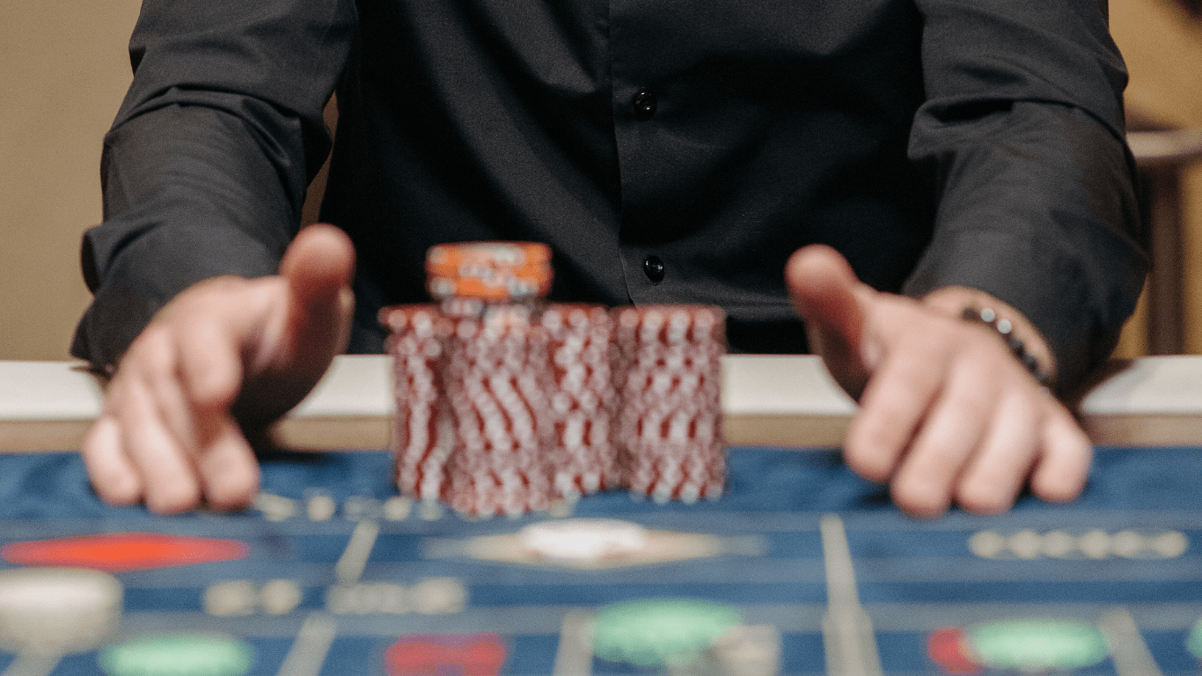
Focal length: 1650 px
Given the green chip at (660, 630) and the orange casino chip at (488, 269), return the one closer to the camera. the green chip
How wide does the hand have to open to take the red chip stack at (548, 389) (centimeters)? 11.0 centimeters
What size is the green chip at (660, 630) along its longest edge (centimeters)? 4.0 centimeters
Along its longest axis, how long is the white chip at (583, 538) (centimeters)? 3.9 centimeters
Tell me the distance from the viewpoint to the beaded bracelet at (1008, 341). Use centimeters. 59.3 centimeters
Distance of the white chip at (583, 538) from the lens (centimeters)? 50.7 centimeters
